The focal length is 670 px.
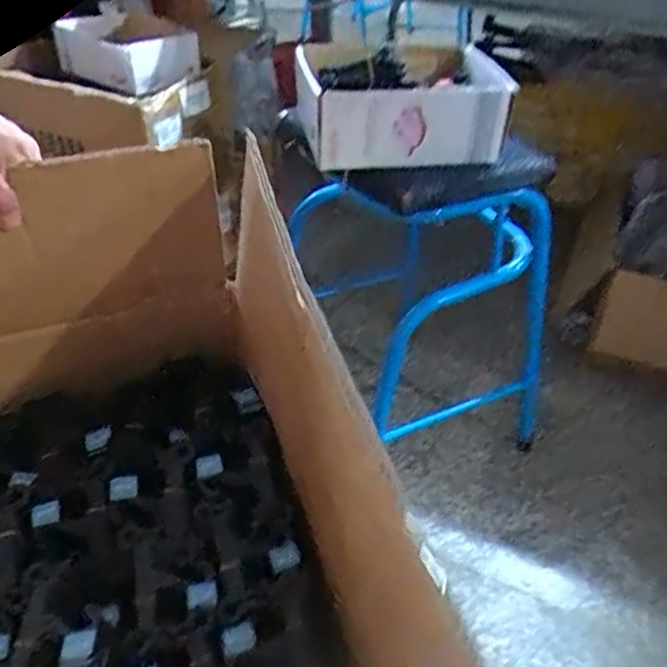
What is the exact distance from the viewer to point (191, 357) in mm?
647

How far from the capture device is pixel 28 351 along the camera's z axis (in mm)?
619

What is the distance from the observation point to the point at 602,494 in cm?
107.1

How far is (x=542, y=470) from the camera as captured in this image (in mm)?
1111

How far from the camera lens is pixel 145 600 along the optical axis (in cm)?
51.3

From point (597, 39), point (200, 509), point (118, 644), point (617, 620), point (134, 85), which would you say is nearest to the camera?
point (118, 644)

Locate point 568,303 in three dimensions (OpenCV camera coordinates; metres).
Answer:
(0.443, -0.057, 1.271)

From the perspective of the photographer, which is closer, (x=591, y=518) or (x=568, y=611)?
(x=568, y=611)

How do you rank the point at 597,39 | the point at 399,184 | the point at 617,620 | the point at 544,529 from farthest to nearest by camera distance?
the point at 597,39, the point at 544,529, the point at 617,620, the point at 399,184

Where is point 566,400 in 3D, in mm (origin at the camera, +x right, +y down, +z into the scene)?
(412, 118, 1191)

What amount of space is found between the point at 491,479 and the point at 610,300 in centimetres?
37.6

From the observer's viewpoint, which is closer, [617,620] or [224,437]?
[224,437]

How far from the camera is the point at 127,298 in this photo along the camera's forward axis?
66.2 cm

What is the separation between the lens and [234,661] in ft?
1.585

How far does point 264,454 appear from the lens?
59.0cm

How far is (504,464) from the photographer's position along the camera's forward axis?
3.575 ft

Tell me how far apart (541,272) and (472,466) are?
0.351 meters

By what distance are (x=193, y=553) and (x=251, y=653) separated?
0.302 feet

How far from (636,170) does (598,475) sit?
634 mm

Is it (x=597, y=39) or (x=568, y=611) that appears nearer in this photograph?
(x=568, y=611)

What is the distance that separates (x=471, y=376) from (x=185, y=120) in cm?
69.5

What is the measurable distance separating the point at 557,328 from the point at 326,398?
1.020 metres

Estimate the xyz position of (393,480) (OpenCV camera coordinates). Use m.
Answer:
(0.028, 0.070, 0.322)
